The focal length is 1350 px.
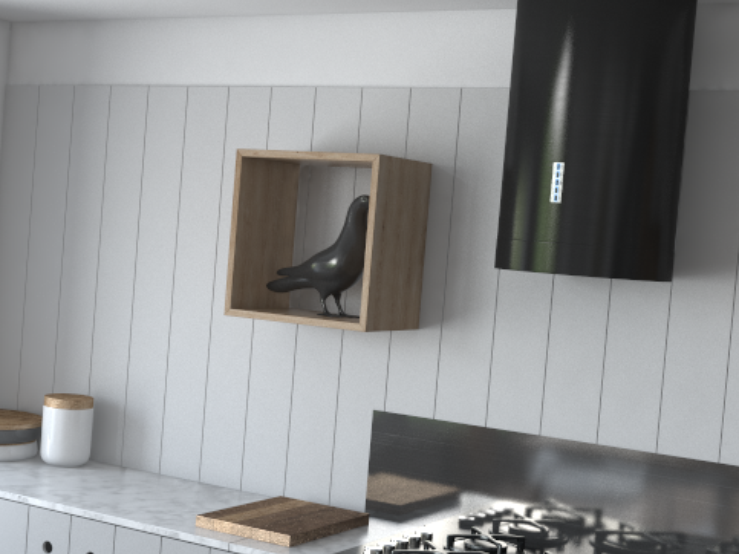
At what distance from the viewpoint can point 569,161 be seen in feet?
10.0

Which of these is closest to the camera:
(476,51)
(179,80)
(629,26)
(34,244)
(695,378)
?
(629,26)

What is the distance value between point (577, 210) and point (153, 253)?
1578 mm

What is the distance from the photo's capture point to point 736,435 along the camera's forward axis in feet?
10.8

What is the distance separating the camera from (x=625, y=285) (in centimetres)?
342

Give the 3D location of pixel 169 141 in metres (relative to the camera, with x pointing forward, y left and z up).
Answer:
(4.12, 0.62, 0.42)

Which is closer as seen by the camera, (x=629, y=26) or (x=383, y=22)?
(x=629, y=26)

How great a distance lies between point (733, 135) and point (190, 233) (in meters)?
1.63

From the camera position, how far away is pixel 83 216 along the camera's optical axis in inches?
169

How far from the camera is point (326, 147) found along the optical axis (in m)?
3.85

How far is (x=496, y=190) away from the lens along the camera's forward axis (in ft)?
11.8

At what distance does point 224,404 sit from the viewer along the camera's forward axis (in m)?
4.01

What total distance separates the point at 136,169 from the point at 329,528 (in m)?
1.36

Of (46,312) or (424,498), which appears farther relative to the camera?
(46,312)

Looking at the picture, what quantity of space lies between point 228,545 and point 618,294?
1153mm

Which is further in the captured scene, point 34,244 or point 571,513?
point 34,244

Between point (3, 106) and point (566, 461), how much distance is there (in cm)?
225

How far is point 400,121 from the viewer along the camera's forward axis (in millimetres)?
3737

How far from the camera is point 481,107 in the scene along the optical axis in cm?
362

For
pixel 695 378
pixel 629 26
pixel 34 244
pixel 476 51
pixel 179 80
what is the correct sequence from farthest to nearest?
pixel 34 244 → pixel 179 80 → pixel 476 51 → pixel 695 378 → pixel 629 26

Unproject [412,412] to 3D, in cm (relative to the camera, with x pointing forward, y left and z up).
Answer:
(370, -12, -37)

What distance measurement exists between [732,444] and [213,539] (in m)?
1.28

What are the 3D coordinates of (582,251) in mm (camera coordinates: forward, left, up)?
(3047, -471, 56)
